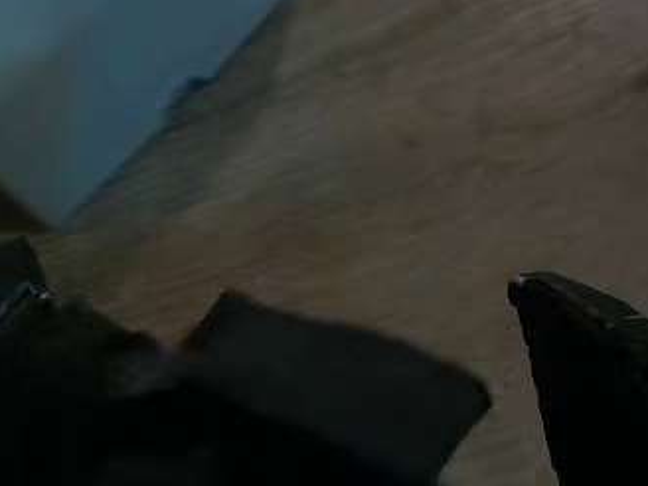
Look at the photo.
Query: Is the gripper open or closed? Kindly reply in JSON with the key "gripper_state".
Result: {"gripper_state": "open"}
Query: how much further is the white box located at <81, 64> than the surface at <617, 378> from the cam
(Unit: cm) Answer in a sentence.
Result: Along the optical axis, the white box located at <81, 64> is offset behind the surface at <617, 378> by 9.7 cm.
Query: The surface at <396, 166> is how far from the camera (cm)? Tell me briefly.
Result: The depth of the surface at <396, 166> is 18.8 cm.
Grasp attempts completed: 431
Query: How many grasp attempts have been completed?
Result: 431 grasp attempts
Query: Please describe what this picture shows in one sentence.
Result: The picture shows a dim view of a brownish, wood-like surface with a pale, straight-edged object at the upper left and dark shapes, apparently including parts of a gripper, along the lower edge.
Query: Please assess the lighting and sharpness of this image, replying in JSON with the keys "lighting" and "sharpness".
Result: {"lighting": "dim", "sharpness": "blurry"}
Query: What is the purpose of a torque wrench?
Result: A torque wrench is used to tighten a fastener to a specified torque.
